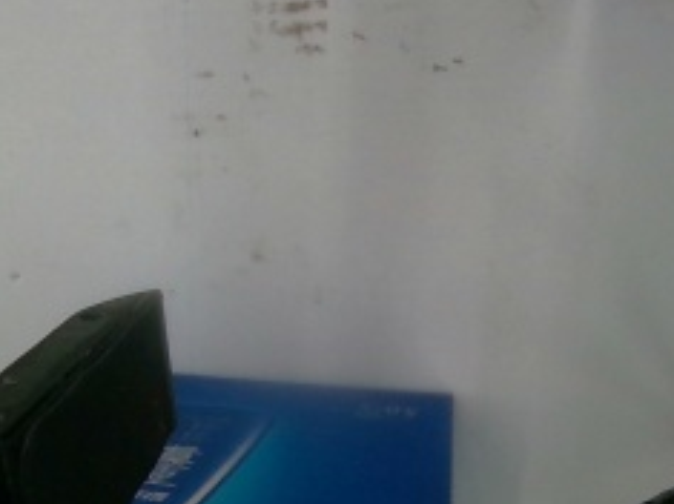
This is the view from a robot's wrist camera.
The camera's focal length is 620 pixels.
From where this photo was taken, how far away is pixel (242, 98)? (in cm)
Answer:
34.6
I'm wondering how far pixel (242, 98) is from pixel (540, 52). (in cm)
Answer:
15.9
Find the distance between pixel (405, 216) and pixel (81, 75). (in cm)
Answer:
19.7
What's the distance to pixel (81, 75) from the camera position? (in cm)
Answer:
36.0
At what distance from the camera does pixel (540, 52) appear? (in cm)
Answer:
31.4
